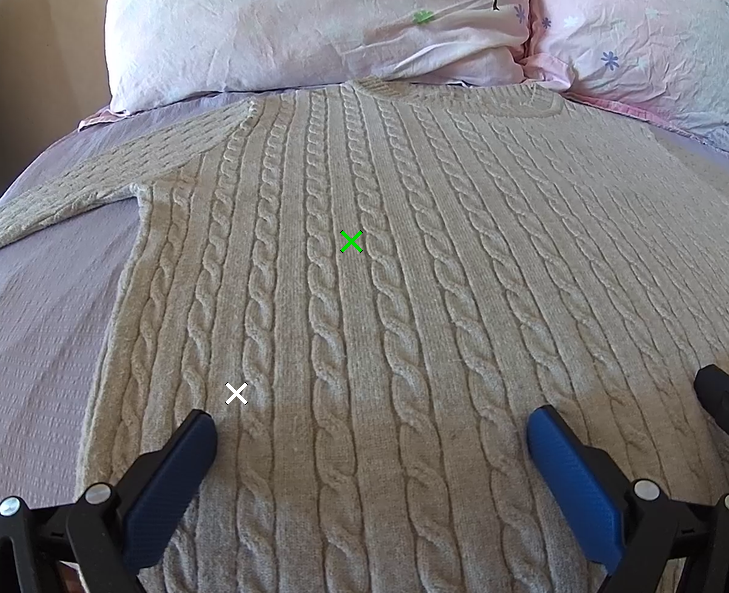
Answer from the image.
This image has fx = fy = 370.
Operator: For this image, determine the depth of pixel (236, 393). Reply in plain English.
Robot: The depth is 0.117 meters.
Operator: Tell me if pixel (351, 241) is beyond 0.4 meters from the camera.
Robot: no
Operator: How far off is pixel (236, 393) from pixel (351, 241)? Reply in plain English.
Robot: The distance is about 0.083 meters.
